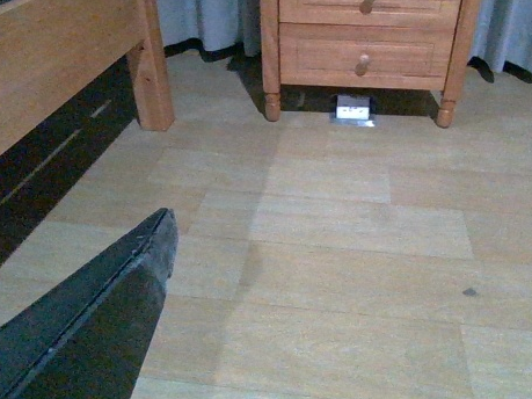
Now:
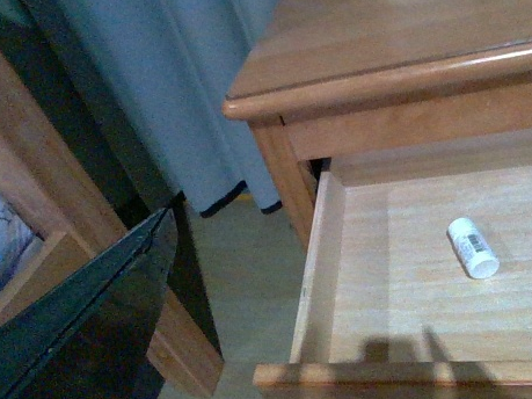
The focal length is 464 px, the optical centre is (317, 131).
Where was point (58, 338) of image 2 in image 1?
on the gripper
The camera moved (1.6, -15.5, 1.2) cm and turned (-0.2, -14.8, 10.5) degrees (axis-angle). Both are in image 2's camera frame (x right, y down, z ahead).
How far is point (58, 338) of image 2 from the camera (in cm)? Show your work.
In image 1: it moves with the camera, so can't triangulate
Estimated depth ≈ 6.5 cm
